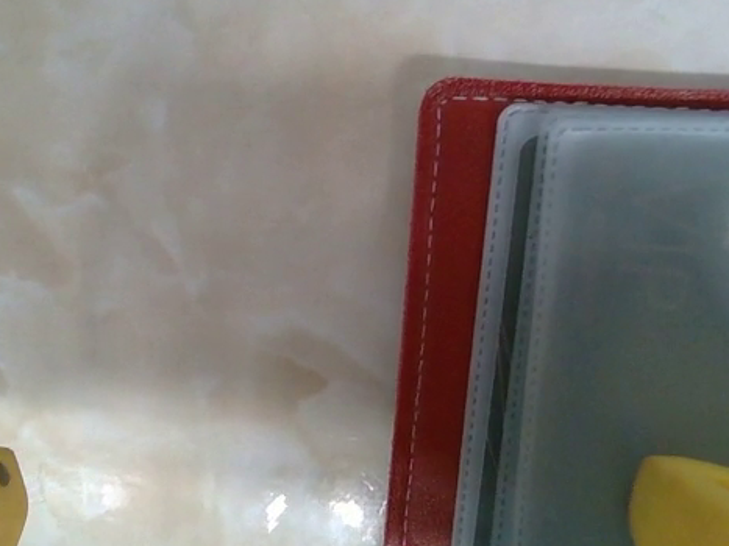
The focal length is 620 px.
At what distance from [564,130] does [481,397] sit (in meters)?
0.045

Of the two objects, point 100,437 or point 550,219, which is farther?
point 100,437

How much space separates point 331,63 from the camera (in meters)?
0.105

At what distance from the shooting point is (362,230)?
109mm

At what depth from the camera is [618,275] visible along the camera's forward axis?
9.5 cm

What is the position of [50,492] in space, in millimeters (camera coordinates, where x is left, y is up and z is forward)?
(67, -47, 126)

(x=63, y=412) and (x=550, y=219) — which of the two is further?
(x=63, y=412)

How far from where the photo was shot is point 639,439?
100 millimetres

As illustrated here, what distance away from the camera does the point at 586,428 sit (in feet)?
0.329

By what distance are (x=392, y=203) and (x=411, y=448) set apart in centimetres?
4.4

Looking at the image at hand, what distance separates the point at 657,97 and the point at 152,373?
0.101 meters

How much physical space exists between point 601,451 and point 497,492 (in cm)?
1.8

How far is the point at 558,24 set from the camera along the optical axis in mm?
99

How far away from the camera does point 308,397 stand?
0.376 ft

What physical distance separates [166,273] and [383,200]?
0.044 meters

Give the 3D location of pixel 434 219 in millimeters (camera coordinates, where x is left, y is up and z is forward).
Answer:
(-12, 9, 105)

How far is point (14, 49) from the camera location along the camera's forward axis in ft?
0.374

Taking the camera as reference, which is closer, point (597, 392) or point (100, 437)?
point (597, 392)

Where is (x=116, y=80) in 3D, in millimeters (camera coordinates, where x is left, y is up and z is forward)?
(47, 36, 112)

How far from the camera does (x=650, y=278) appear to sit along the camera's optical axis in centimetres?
9.5

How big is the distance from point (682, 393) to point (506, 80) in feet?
0.185
